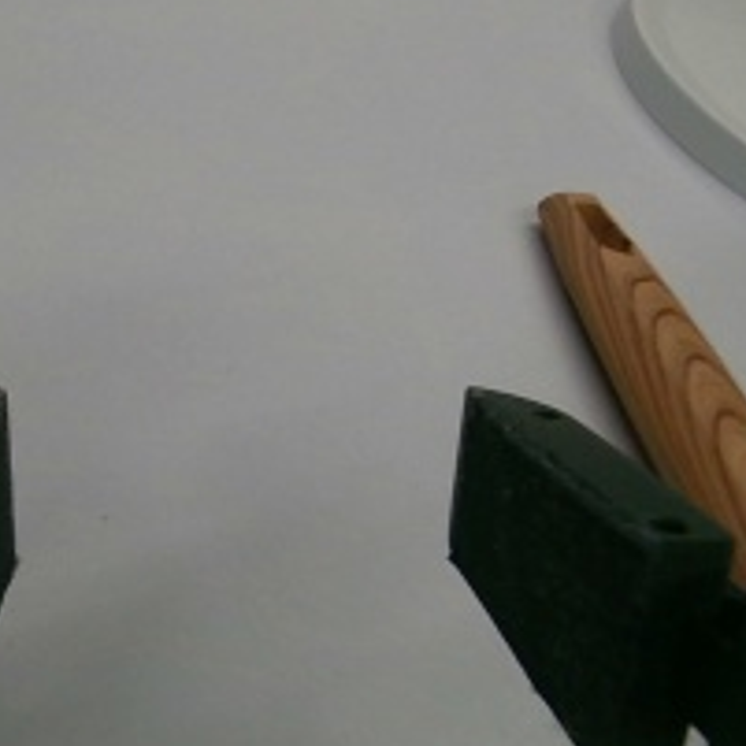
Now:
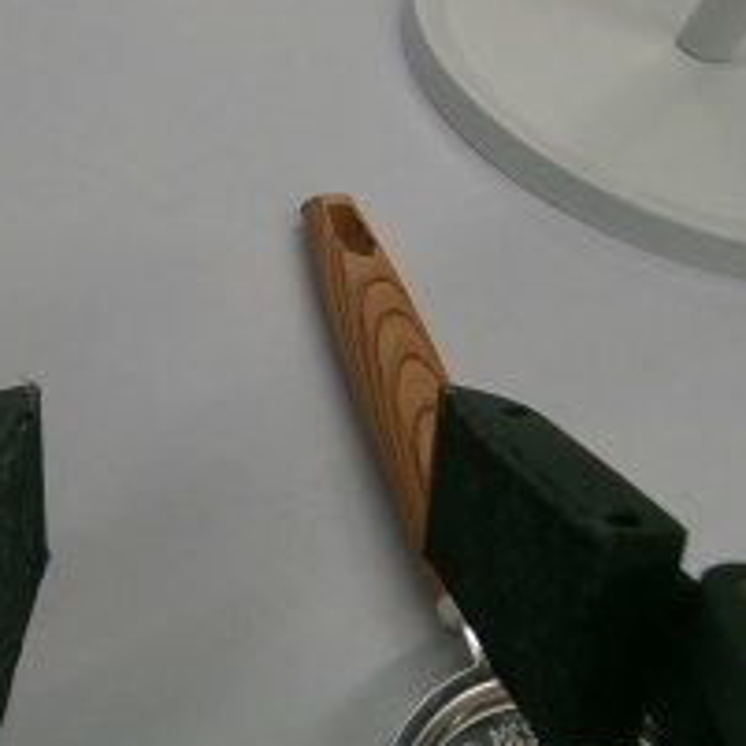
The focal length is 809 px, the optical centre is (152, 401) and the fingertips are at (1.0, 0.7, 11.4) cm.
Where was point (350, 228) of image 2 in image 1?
[603, 226]
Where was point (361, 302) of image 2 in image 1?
[630, 299]
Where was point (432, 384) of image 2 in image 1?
[725, 387]
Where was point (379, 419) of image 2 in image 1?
[664, 419]
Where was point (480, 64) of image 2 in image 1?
[708, 84]
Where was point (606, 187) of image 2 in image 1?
out of view
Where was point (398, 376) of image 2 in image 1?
[686, 377]
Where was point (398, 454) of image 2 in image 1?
[694, 458]
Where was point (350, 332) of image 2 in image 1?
[619, 330]
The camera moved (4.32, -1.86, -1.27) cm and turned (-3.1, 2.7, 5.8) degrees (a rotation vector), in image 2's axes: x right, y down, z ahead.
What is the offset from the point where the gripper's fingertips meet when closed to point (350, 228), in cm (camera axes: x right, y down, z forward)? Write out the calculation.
In image 1: (603, 226)
Lens distortion: small
With the camera's turn undone = (603, 226) rotated by (3.1, -2.7, -5.8) degrees = (539, 142)
Disparity in x = 539 - 350 = 189 px
Pixels from centre = 539 - 152 = 387 px
Depth = (focal length * move right - pixels from centre * move ahead) / disparity = (809 * 4.32 - 387 * (-1.27)) / 189 = (3494.88 - (-491.49)) / 189 = 3986.37 / 189 = 21.1 cm
Right of the camera = (x - centre x) * depth / focal length = (350 - 152) * 21.1 / 809 = 5.2 cm
Down from the camera = (y - centre y) * depth / focal length = (228 - 401) * 21.1 / 809 = -4.5 cm
Offset = (right, down, depth) - fingertips = (5.2, -4.5, 21.1) - (1.0, 0.7, 11.4) = (4.2, -5.2, 9.7) cm
Between the fingers? no
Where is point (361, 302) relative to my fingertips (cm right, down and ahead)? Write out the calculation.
In image 1: (630, 299)
Lens distortion: small
With the camera's turn undone = (630, 299) rotated by (3.1, -2.7, -5.8) degrees = (570, 212)
Disparity in x = 570 - 361 = 209 px
Pixels from centre = 570 - 152 = 418 px
Depth = (focal length * move right - pixels from centre * move ahead) / disparity = (809 * 4.32 - 418 * (-1.27)) / 209 = (3494.88 - (-530.86)) / 209 = 4025.74 / 209 = 19.3 cm
Right of the camera = (x - centre x) * depth / focal length = (361 - 152) * 19.3 / 809 = 5.0 cm
Down from the camera = (y - centre y) * depth / focal length = (302 - 401) * 19.3 / 809 = -2.4 cm
Offset = (right, down, depth) - fingertips = (5.0, -2.4, 19.3) - (1.0, 0.7, 11.4) = (4.0, -3.1, 7.9) cm
Between the fingers? no
